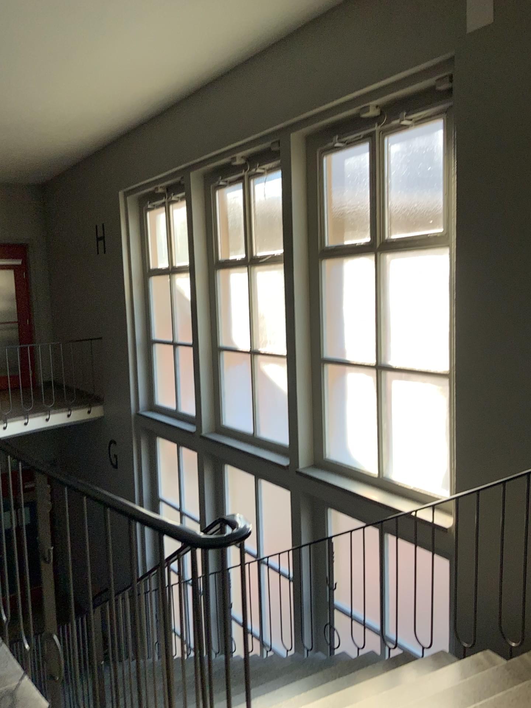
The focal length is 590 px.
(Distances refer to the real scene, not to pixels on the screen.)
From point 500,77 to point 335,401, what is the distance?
2576 mm

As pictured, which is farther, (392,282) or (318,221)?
(318,221)

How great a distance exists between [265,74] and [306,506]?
352cm

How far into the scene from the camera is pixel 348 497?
4.41m

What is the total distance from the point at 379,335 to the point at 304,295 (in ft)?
2.72

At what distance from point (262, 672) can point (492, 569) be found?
1.62m

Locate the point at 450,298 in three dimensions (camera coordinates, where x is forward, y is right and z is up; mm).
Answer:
(3396, 1058, 306)

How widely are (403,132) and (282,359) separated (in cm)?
202

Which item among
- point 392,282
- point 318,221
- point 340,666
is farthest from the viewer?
point 318,221

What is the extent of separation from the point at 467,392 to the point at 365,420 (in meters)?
1.18

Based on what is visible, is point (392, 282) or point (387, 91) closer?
point (387, 91)

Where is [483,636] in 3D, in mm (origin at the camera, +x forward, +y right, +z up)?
(3416, 1256, -1642)

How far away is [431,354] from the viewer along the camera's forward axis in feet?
13.0

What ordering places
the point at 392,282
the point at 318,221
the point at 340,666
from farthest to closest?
the point at 318,221 → the point at 392,282 → the point at 340,666

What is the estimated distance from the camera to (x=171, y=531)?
5.14ft

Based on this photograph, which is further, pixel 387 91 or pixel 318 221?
pixel 318 221

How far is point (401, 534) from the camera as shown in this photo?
13.0 ft

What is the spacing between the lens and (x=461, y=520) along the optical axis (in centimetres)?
342

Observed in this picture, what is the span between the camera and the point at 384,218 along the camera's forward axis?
4.13 metres

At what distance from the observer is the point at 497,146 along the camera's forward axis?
311 centimetres

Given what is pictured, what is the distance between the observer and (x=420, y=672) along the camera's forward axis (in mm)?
2953

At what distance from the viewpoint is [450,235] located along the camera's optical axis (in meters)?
3.40

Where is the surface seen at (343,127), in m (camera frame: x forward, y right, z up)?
(4.27, 0.55, 1.62)
